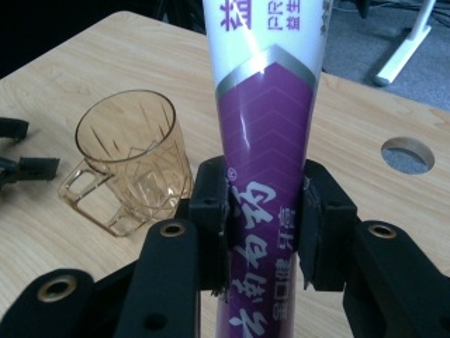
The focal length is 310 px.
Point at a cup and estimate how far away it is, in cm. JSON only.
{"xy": [128, 131], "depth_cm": 28.4}
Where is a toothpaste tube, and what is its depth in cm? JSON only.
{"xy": [267, 34], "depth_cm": 7.3}
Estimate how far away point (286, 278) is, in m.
0.092
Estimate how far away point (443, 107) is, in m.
1.147
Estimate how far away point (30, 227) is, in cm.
30.0
